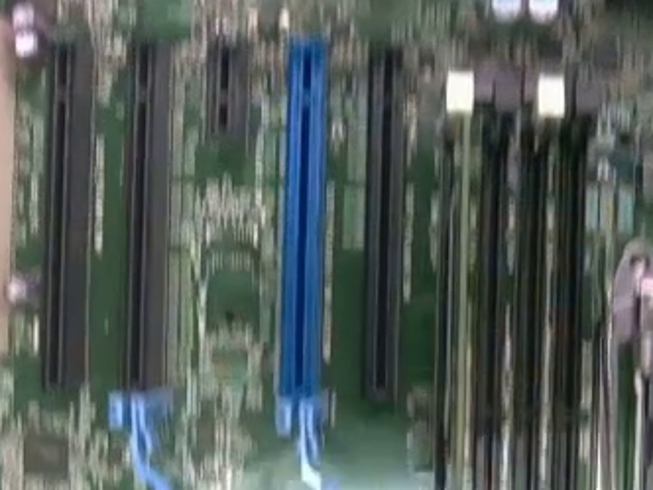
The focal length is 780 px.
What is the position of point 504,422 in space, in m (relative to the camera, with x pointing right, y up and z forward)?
(0.046, -0.046, 0.197)

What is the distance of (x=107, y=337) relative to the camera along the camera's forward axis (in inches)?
8.27

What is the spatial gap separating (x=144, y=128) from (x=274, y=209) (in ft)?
0.129

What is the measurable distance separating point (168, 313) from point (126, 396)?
0.023 metres

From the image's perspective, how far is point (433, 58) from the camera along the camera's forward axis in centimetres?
20.2

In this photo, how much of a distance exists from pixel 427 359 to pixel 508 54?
83 mm

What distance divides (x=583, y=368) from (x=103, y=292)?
0.416ft

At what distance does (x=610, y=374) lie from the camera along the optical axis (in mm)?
194

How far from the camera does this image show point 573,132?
7.41 inches

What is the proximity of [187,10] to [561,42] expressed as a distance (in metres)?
0.099

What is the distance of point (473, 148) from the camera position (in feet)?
0.647

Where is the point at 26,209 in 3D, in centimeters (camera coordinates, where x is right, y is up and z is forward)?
(-7.8, 0.9, 21.2)

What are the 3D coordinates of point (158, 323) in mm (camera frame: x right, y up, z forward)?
(-43, -20, 207)

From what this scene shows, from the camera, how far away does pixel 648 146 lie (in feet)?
0.642

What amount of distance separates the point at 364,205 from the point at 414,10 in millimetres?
53

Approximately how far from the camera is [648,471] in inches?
7.55

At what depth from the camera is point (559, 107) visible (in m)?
0.180

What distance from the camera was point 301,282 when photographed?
0.198 metres
